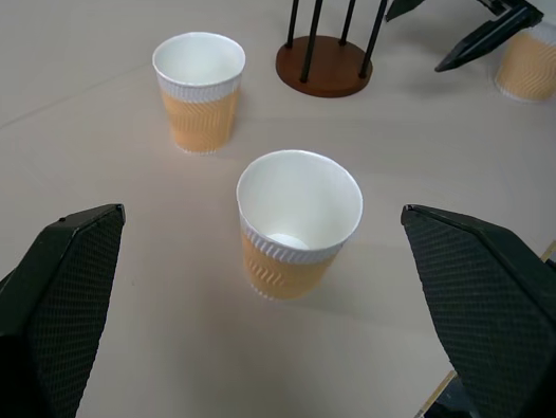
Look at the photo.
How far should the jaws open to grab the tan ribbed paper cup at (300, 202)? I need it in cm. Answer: Approximately 6.6 cm
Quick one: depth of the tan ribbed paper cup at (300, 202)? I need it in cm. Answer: Approximately 27.7 cm
